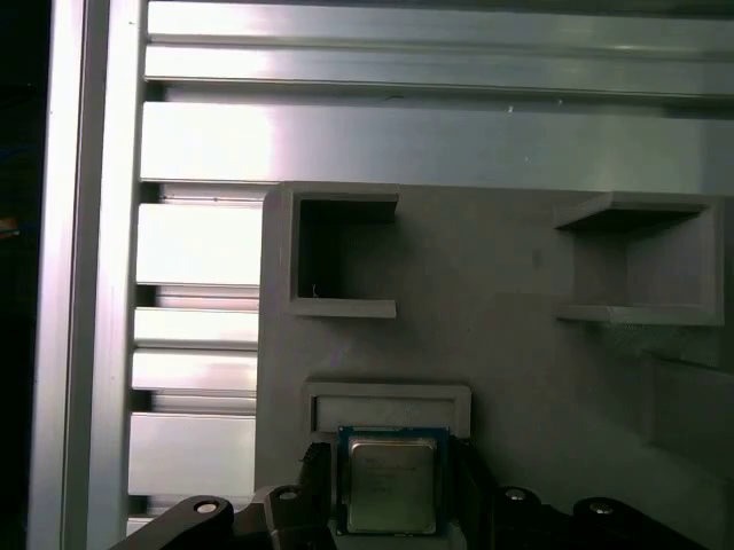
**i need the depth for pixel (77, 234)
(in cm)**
About 17.4 cm from the camera.

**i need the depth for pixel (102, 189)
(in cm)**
About 17.5 cm from the camera.

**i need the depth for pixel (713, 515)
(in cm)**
About 16.5 cm from the camera.

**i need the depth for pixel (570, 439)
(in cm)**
About 16.6 cm from the camera.

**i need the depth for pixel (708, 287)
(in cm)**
About 12.9 cm from the camera.

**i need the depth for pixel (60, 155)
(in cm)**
About 17.4 cm from the camera.

